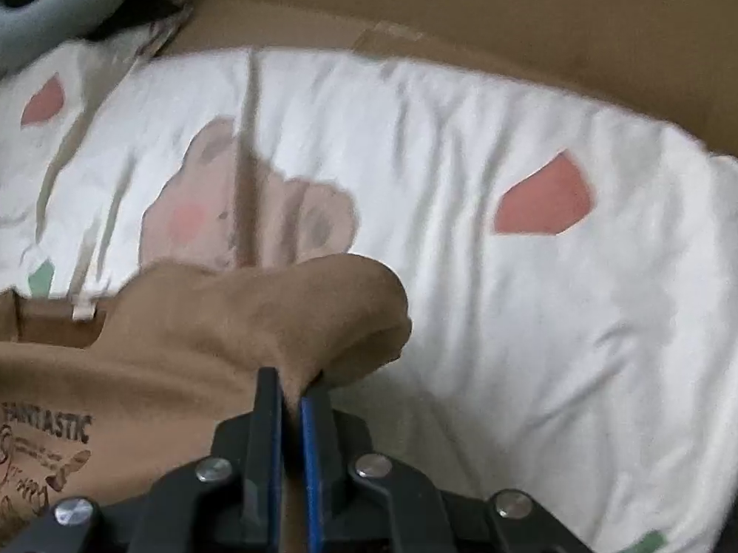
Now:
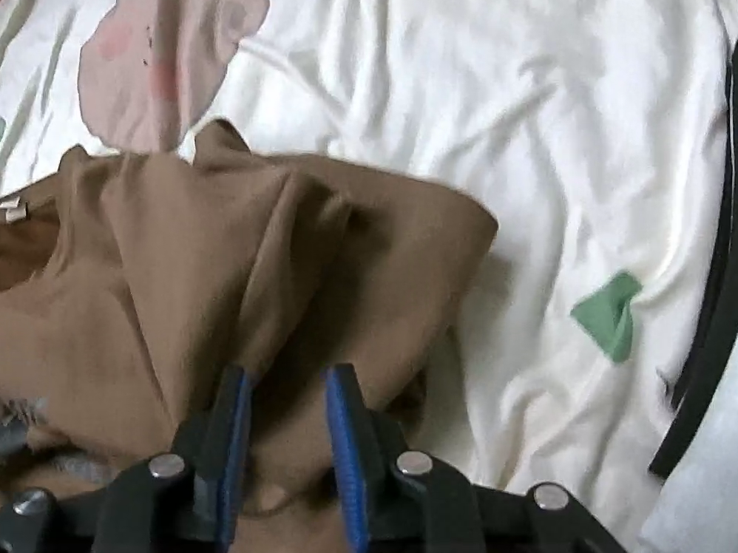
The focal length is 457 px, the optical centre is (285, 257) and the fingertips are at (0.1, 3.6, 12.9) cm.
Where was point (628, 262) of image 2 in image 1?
[657, 523]
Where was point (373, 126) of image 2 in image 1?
[459, 394]
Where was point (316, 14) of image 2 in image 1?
[408, 246]
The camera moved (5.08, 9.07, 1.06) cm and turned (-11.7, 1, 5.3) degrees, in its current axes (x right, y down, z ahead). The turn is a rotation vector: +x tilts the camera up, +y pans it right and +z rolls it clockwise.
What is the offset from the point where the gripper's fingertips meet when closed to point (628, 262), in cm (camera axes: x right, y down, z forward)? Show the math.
Match in image 1: (657, 523)
Lens distortion: too large to triangulate
Estimated depth ≈ 17.4 cm
Right of the camera ≈ 16.5 cm
Down from the camera ≈ 0.3 cm
From the fingertips = (right, down, depth) − fingertips = (16.5, 0.3, 17.4) − (0.1, 3.6, 12.9) = (16.4, -3.3, 4.5) cm
Would closing now pinch that exact spot? no
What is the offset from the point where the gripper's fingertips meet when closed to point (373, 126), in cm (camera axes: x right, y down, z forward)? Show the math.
Match in image 1: (459, 394)
Lens distortion: too large to triangulate
Estimated depth ≈ 24.1 cm
Right of the camera ≈ 4.8 cm
Down from the camera ≈ -7.2 cm
From the fingertips = (right, down, depth) − fingertips = (4.8, -7.2, 24.1) − (0.1, 3.6, 12.9) = (4.7, -10.8, 11.2) cm
Would closing now pinch that exact spot? no
